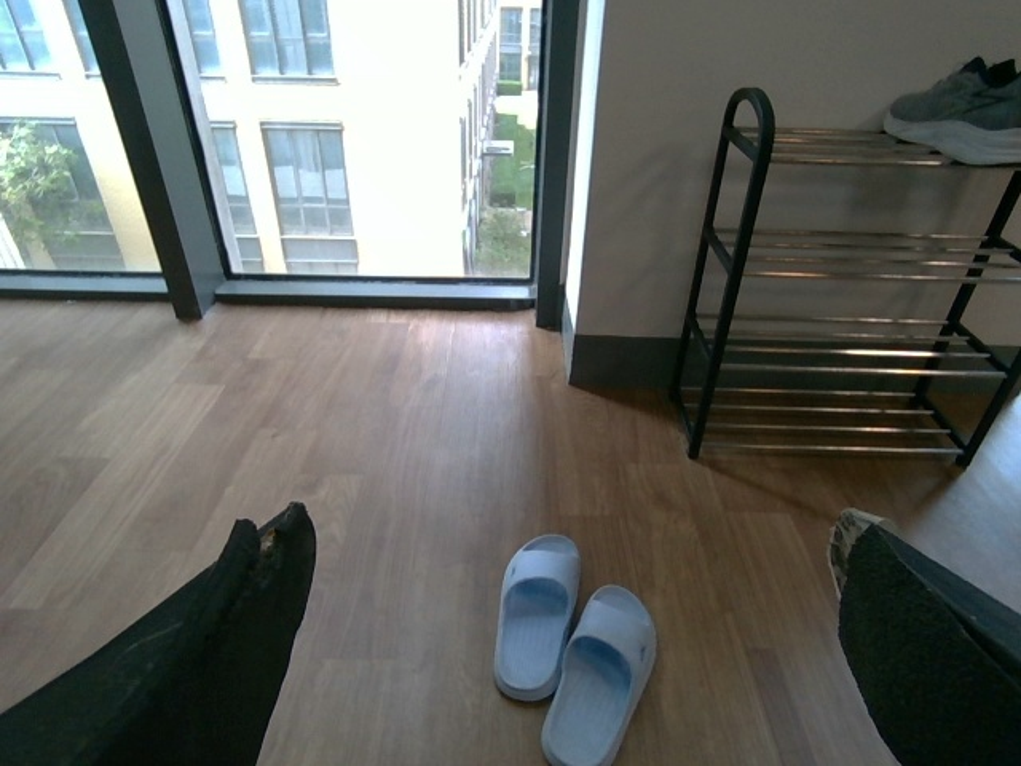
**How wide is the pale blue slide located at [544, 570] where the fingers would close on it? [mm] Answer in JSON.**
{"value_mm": 81}

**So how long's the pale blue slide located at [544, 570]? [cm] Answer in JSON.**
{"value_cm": 19.7}

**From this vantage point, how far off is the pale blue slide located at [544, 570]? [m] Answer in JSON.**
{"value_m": 0.747}

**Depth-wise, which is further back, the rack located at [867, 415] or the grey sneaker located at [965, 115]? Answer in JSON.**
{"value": "rack"}

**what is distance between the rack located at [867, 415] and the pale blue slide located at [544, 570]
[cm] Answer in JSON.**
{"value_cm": 68.1}

